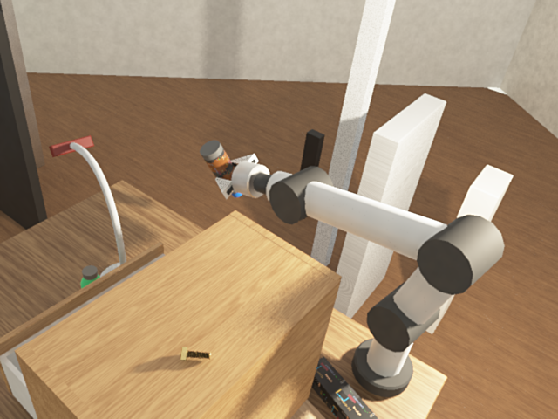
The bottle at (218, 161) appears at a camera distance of 116.7 centimeters.
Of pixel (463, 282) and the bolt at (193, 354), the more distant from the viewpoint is pixel (463, 282).
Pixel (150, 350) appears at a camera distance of 65.3 centimeters.
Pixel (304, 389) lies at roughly 94.5 centimeters from the camera.
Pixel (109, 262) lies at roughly 122.5 centimeters from the camera.
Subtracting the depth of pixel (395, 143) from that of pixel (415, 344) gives 57.8 centimeters.
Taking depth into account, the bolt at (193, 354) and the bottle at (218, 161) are 60.3 centimeters apart.
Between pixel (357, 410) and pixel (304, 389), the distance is 11.0 centimeters.
